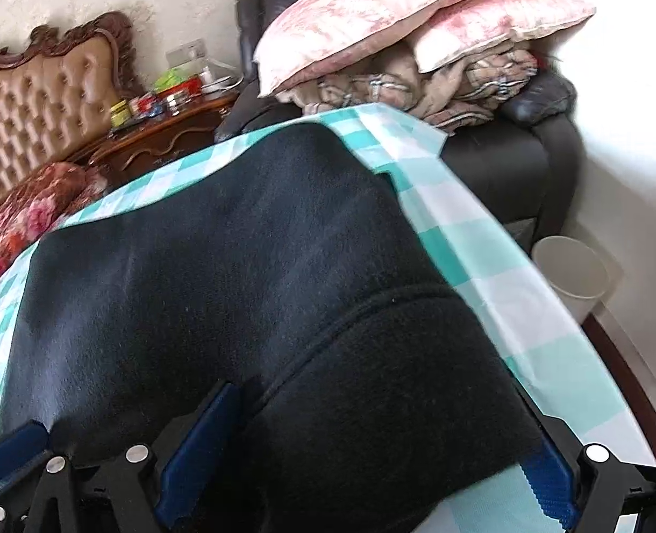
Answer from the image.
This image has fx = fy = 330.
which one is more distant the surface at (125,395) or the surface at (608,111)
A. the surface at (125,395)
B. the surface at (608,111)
B.
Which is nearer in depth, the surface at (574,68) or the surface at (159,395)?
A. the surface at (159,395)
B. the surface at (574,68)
A.
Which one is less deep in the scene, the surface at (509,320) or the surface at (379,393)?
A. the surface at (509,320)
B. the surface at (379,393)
B.
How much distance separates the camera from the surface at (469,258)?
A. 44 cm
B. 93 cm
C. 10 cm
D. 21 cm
D.
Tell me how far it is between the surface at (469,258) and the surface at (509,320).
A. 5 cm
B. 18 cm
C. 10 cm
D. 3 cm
A.
